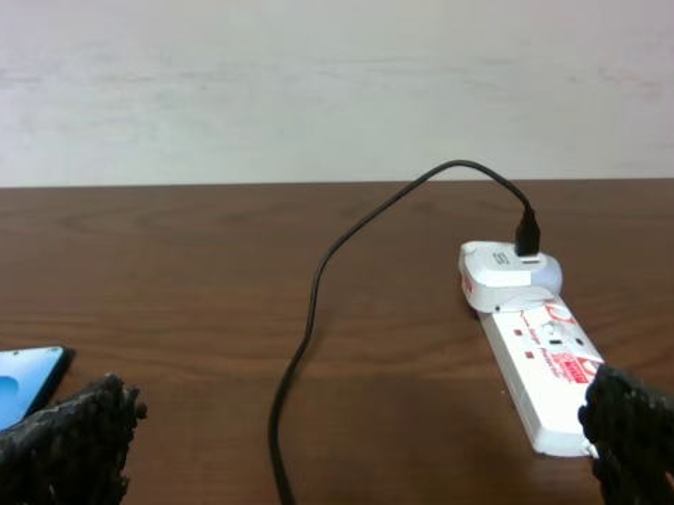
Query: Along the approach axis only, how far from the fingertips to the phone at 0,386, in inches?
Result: The approach-axis offset between the TCP and the phone at 0,386 is 6.6 inches.
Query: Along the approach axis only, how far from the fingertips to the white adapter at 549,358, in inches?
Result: The approach-axis offset between the TCP and the white adapter at 549,358 is 6.8 inches.
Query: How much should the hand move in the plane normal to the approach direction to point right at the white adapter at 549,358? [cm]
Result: To line the gripper up with the white adapter at 549,358 in its own frame, it should move 13.2 centimetres right and 11.8 centimetres down.
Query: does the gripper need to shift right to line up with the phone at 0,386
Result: No.
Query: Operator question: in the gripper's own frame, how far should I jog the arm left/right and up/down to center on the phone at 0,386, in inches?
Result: Aligning the claw with the phone at 0,386 in the gripper's frame takes 9.4 inches left and 5.6 inches down.
